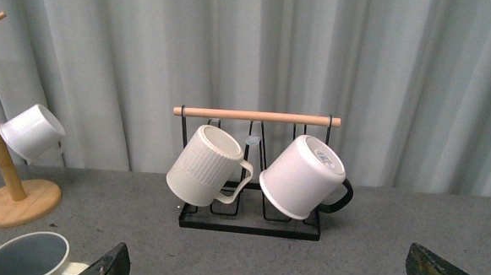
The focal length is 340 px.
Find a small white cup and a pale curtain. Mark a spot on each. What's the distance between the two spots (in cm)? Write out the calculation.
Small white cup: at (33, 132), depth ≈ 51.4 cm
Pale curtain: at (217, 38), depth ≈ 58.7 cm
Difference in the image plane ≈ 33.0 cm
Depth difference = 58.7 - 51.4 = 7.3 cm
Distance = √(difference in the image plane² + depth difference²) = √(33.0² + 7.3²) = 33.8 cm
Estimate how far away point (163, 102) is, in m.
0.62
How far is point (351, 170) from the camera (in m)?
0.69
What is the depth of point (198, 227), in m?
0.55
